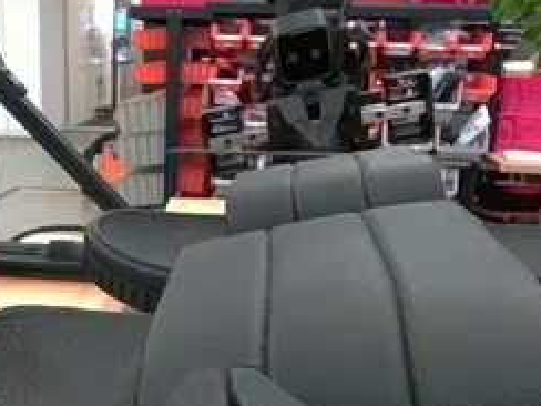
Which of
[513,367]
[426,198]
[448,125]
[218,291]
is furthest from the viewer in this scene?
[448,125]

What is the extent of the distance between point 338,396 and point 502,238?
0.577 feet

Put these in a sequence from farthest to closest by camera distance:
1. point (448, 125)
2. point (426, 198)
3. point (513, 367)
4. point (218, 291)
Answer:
1. point (448, 125)
2. point (426, 198)
3. point (218, 291)
4. point (513, 367)

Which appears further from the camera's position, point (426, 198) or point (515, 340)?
point (426, 198)

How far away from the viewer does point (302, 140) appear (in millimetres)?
562

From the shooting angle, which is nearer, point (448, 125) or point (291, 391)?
point (291, 391)

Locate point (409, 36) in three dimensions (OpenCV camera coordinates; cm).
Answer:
(38.0, -46.9, 220.3)

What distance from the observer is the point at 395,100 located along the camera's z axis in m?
0.624

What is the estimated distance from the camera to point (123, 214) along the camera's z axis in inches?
11.23

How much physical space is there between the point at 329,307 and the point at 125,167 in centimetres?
265.7

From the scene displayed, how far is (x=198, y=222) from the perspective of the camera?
0.291m

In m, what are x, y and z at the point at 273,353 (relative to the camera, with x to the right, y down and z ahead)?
(0.000, 0.028, 0.132)

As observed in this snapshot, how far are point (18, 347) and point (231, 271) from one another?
0.062 meters

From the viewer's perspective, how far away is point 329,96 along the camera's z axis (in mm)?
574

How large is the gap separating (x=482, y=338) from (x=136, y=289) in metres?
0.142

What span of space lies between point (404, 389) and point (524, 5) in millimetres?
501

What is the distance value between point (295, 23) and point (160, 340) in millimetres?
485

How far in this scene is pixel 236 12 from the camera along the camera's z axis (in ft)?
7.524

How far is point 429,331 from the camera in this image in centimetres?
12.8

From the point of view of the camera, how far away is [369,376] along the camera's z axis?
12.4 centimetres

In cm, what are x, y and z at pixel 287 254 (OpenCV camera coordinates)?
(0.3, 1.2, 16.3)

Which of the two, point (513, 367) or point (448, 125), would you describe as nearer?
point (513, 367)

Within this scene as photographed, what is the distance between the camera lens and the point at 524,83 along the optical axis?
2.263 meters
